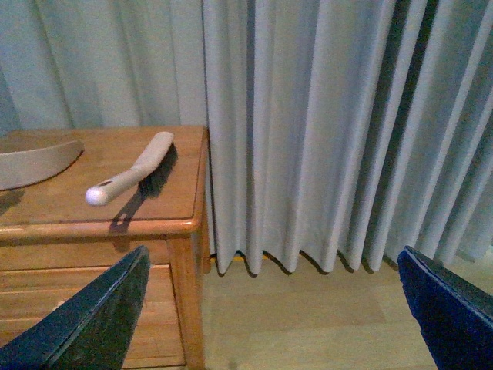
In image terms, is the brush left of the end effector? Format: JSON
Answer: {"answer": true}
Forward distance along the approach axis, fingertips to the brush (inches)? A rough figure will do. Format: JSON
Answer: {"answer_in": 14}
